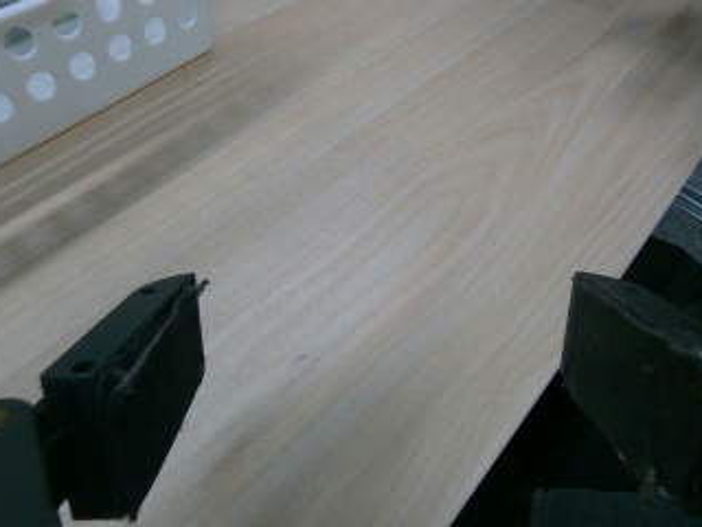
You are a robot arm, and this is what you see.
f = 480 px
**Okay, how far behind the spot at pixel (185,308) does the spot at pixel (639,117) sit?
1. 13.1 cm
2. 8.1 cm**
1.

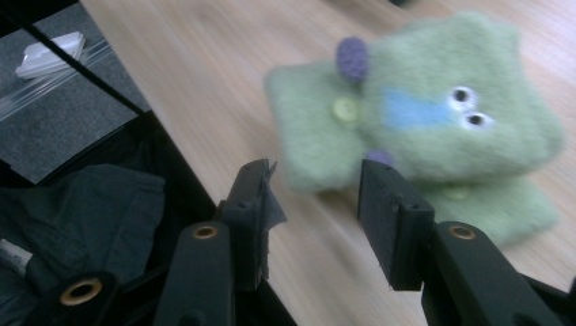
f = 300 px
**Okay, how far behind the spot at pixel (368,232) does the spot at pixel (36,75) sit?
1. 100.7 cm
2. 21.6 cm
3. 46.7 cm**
1.

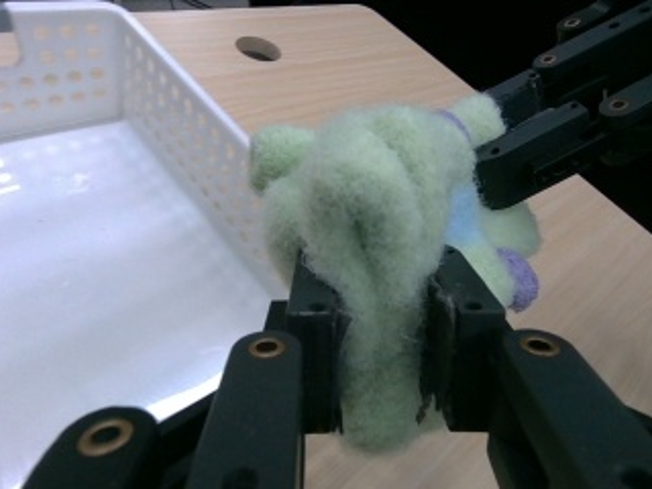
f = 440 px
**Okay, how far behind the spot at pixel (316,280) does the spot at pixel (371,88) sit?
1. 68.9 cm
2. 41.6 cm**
2.

